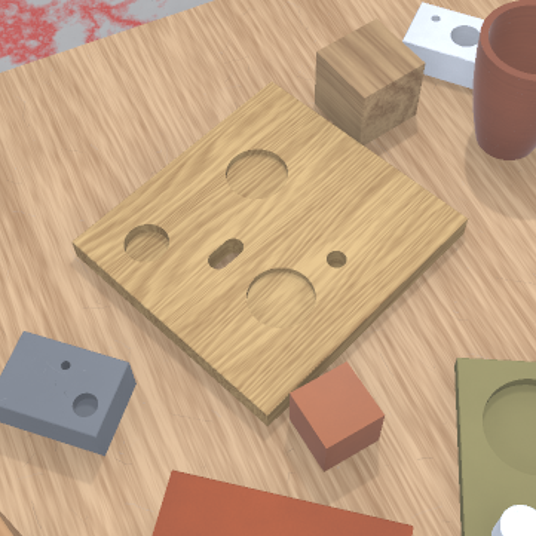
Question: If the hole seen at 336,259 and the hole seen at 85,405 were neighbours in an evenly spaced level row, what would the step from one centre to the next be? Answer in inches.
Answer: 6.5

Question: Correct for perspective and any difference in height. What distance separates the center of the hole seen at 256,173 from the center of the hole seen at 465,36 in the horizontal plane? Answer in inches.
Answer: 6.8

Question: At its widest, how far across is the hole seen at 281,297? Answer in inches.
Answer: 1.6

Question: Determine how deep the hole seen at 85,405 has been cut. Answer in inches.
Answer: 0.3

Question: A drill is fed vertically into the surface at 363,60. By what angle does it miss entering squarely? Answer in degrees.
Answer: 0

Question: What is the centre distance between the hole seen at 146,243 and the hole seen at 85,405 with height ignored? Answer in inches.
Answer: 4.4

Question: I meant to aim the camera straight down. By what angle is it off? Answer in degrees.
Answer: 32

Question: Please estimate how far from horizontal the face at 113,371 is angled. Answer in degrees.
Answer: 1

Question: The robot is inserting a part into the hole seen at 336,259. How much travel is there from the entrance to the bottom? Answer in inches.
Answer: 0.5

